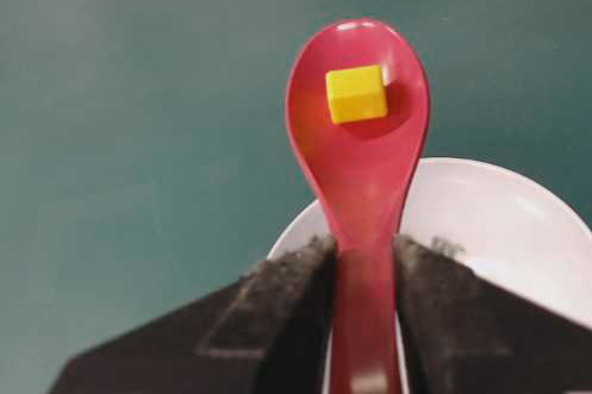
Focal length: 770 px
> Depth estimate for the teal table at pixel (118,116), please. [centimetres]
~48.1 centimetres
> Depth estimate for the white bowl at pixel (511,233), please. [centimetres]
~34.9 centimetres
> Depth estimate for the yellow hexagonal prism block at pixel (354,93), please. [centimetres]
~17.9 centimetres
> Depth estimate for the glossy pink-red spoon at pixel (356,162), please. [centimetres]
~17.8 centimetres
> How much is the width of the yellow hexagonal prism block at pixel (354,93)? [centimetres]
~1.3 centimetres
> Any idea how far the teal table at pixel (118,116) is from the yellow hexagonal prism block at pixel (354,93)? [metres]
~0.342 metres
